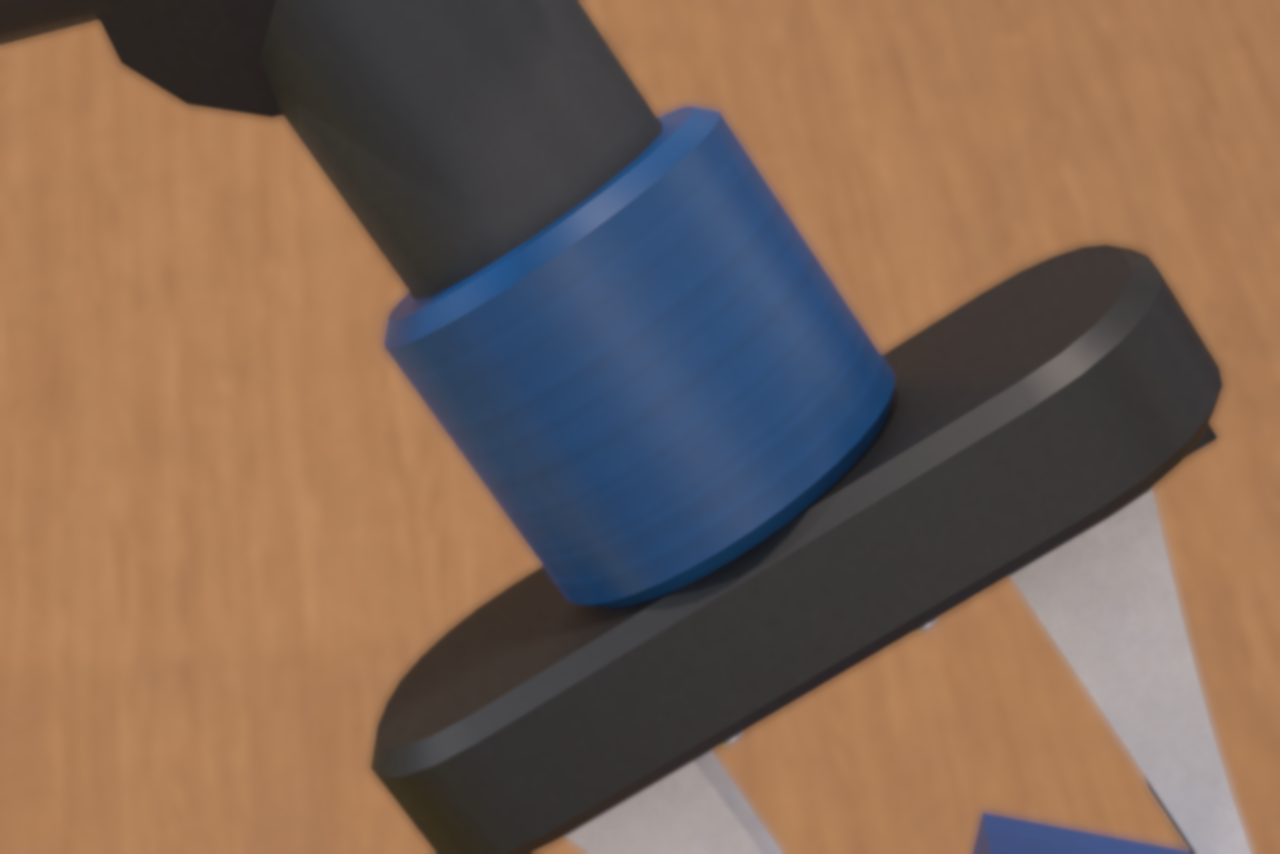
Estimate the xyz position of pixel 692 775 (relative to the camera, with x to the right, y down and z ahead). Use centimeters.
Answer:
(0.8, 5.6, 33.3)

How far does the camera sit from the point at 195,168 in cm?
170.8

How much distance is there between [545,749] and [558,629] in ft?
0.069

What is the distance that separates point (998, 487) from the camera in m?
0.291

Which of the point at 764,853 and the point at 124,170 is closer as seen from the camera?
the point at 764,853

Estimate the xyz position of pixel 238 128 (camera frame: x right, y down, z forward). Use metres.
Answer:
(-0.334, -0.248, 1.736)

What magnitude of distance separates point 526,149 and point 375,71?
0.076ft

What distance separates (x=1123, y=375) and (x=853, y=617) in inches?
2.01

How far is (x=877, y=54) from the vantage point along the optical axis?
6.125 ft

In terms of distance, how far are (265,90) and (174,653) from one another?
121.4cm

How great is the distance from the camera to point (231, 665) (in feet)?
4.803

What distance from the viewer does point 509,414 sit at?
0.967 ft

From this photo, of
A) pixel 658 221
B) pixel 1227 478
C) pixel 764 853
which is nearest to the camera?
pixel 658 221

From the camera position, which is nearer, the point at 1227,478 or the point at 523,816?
the point at 523,816

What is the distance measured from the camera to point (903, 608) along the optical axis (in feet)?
0.976

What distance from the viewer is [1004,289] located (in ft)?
1.093

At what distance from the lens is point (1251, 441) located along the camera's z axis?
1.673m

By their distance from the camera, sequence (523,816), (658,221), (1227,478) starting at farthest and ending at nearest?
(1227,478), (523,816), (658,221)

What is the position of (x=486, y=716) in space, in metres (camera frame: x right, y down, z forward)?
(-0.023, 0.043, 0.309)

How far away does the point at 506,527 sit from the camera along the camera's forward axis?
1.551 metres

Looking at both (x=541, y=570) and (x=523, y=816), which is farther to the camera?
(x=541, y=570)

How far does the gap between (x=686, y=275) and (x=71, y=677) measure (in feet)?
4.066

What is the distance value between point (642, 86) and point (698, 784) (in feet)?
4.991
